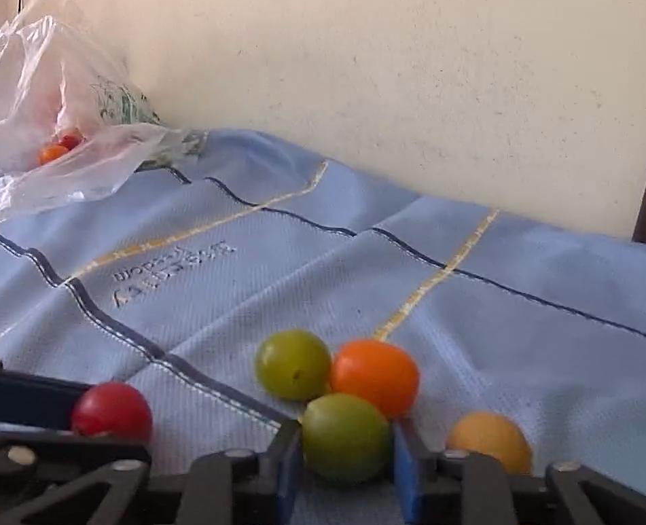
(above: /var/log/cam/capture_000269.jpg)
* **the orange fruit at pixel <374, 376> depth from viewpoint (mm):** 171
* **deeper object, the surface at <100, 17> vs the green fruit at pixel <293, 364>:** surface at <100, 17>
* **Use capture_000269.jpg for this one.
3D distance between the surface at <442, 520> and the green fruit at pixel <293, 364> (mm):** 94
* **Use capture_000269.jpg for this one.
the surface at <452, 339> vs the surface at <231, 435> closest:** surface at <231, 435>
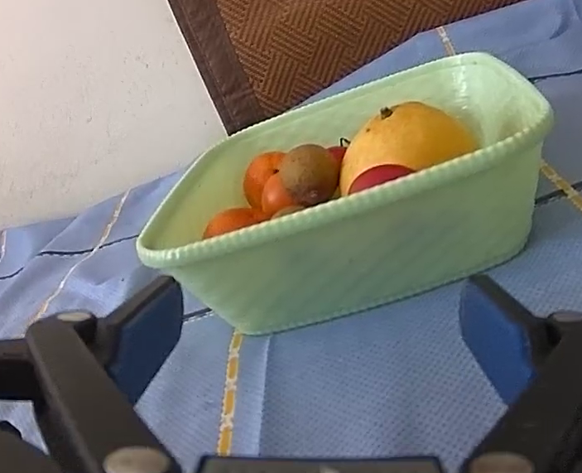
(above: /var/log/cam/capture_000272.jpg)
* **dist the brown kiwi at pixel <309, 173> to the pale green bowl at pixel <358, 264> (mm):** 59
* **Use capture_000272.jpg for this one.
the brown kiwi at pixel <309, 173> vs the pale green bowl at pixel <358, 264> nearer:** pale green bowl
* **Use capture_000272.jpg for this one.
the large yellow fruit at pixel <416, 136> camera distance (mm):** 238
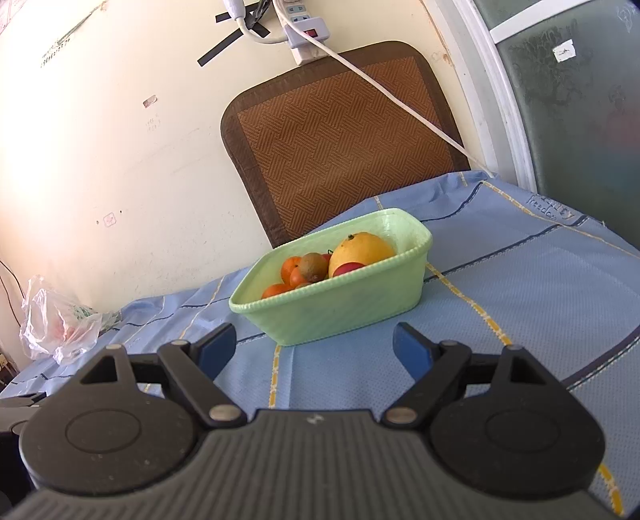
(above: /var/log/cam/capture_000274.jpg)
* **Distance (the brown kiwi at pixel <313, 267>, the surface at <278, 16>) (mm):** 430
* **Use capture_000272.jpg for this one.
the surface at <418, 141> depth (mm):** 237
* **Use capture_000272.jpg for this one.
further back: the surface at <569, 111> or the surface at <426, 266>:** surface at <569, 111>
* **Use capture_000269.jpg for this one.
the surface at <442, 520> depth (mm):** 89
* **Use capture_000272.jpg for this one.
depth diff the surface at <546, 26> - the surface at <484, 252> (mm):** 217
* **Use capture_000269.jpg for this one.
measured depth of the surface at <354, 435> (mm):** 143
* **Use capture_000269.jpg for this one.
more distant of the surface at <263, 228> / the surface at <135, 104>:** surface at <135, 104>
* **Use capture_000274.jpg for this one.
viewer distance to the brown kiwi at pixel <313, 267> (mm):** 261
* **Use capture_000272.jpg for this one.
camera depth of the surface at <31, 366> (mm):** 84
